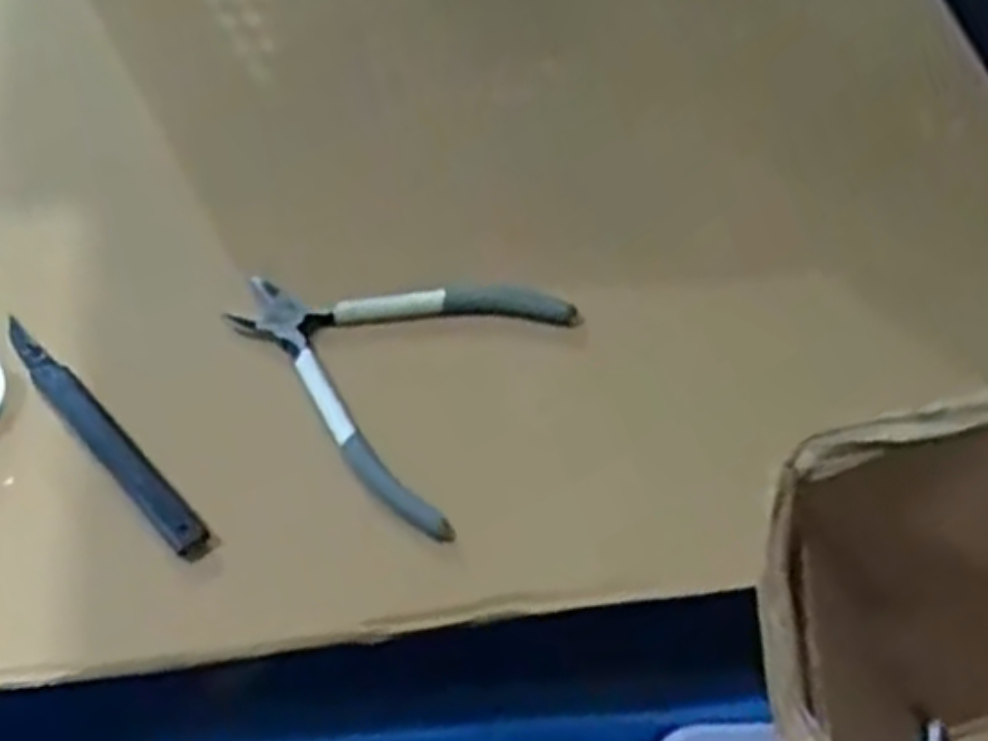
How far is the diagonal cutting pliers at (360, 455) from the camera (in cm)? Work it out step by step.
Opposite edges: (226, 315), (579, 320)
Real span parallel to the image plane ≈ 15.4 cm
Span in pixels = sqrt((579 - 226)^2 + (320 - 315)^2) = 353 px
Focal length ≈ 1230 px
Depth = focal length * real span / span in pixels = 1230 * 15.4 / 353 = 53.7 cm
